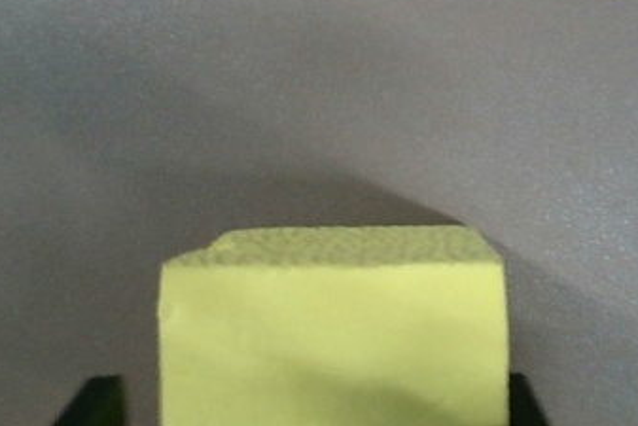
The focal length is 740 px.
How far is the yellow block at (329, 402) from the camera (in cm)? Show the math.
Actual size ≈ 5.8 cm
Edges: (162, 404), (507, 401)
Size in the image = √((507 − 162)² + (404 − 401)²) = 345 px
Distance = focal length × actual size / size in the image = 740 × 5.8 / 345 = 12.4 cm
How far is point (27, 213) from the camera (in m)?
0.187
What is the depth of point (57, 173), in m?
0.187
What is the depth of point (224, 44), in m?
0.184
